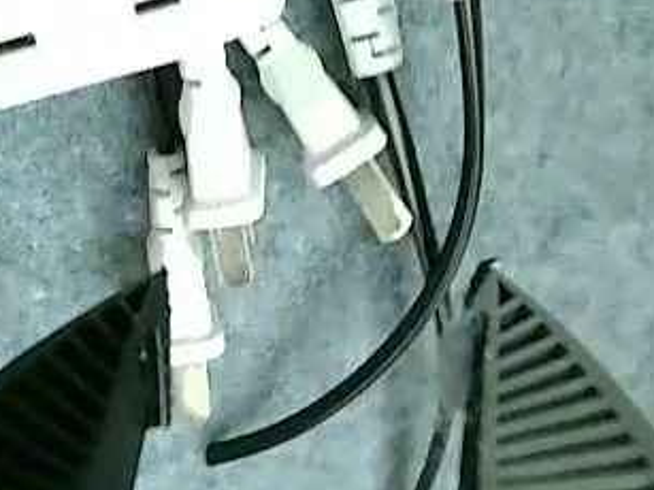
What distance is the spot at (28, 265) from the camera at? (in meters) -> Approximately 0.194 m
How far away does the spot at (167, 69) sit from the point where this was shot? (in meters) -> Approximately 0.172 m
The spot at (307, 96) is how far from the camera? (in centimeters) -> Approximately 16.2 cm
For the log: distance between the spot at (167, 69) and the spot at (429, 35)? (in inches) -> Approximately 1.9 in
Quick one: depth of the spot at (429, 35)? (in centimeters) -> Approximately 17.2 cm
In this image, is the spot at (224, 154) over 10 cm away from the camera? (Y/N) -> Y
